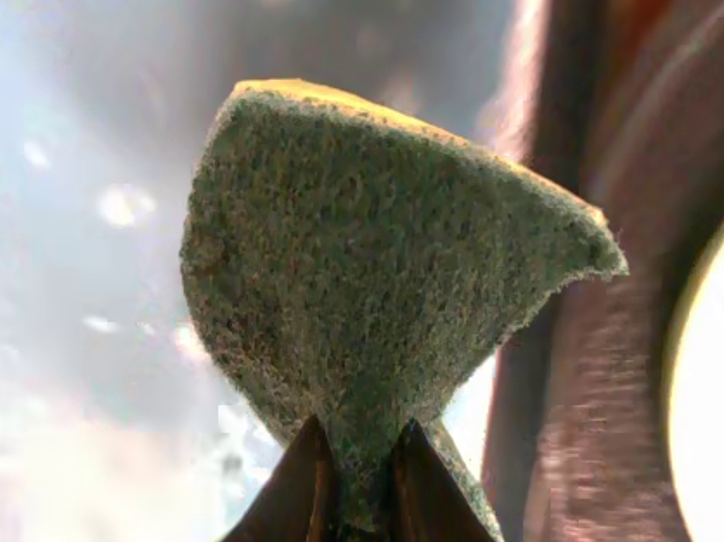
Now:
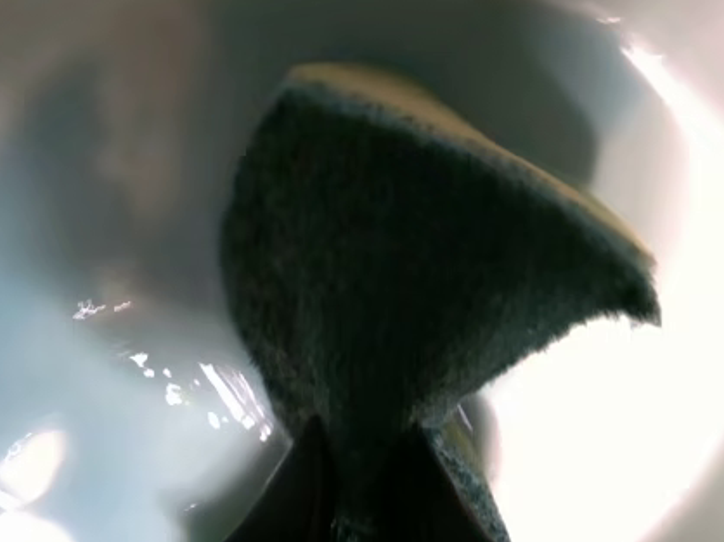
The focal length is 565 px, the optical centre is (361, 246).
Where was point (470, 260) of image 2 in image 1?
moved
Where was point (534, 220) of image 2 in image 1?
moved
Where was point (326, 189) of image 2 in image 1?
moved
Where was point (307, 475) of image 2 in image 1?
on the gripper
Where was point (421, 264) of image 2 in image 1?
moved
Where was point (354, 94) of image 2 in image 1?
moved
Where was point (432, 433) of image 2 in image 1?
on the gripper
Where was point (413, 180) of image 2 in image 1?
moved
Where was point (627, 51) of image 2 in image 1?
out of view
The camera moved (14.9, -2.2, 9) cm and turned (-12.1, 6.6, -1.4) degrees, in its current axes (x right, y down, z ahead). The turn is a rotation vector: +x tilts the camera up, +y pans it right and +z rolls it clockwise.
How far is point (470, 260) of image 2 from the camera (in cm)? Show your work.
Match in image 1: it moved, so can't triangulate
Depth by eye ≈ 8.9 cm
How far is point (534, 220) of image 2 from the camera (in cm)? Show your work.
Match in image 1: it moved, so can't triangulate
Depth by eye ≈ 9.0 cm
